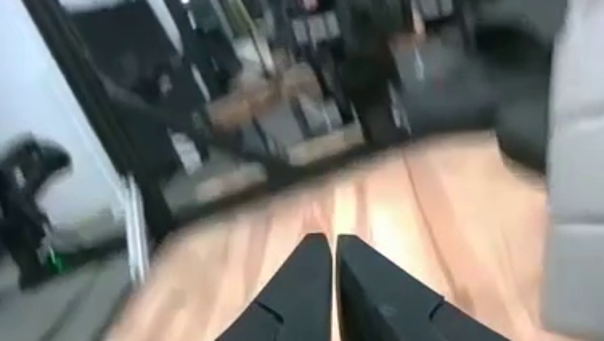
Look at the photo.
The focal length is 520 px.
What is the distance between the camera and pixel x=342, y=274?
9.0 cm

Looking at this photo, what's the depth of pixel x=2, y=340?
305.0 cm

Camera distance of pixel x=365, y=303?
8.0 cm

